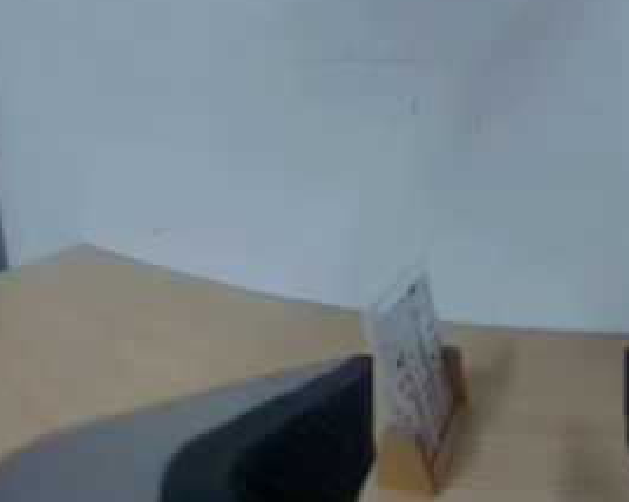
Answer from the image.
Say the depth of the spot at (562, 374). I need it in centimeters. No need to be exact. It's 29 cm away.
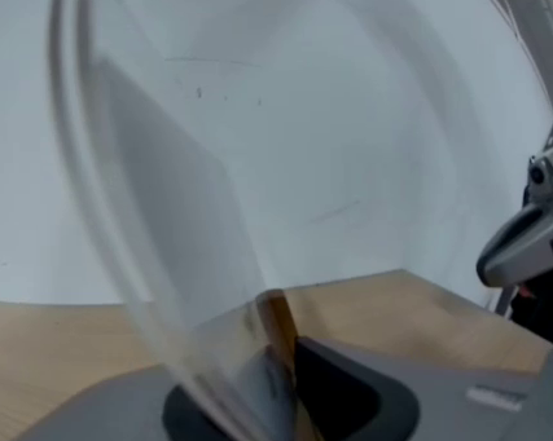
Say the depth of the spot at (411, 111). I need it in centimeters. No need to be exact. It's 27 cm away.
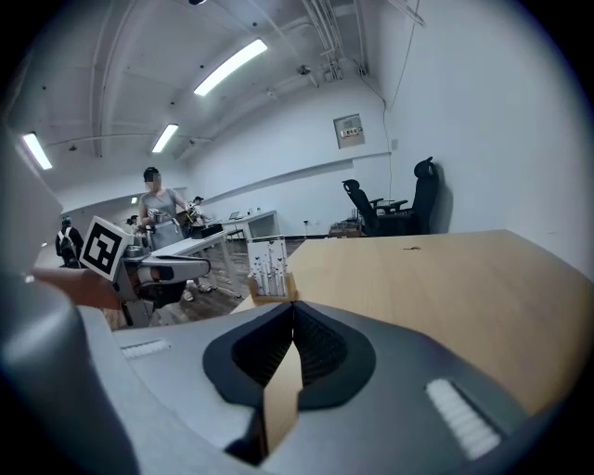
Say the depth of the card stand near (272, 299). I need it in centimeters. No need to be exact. It's 29 cm away.
